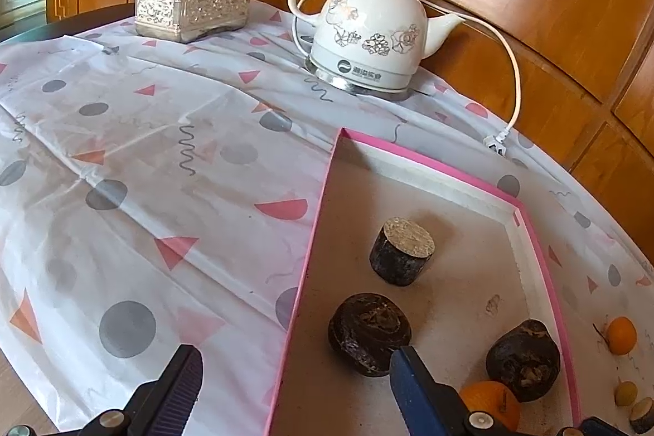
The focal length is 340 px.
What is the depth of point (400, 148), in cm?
26.3
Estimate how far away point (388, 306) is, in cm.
16.7
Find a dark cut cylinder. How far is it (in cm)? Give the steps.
Pixel: (404, 246)
Edge pixels: (376, 238), (424, 265)
Span in pixels = √((424 − 376)² + (265 − 238)²) = 55 px
Real span ≈ 3.2 cm
Depth = focal length × real span ÷ span in pixels = 340 × 3.2 ÷ 55 = 19.8 cm
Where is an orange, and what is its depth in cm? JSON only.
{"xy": [491, 397], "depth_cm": 13.3}
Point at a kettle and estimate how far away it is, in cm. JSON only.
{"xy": [373, 35], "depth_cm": 33.1}
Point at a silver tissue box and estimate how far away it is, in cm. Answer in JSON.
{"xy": [187, 5], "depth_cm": 36.6}
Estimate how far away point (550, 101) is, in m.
0.366
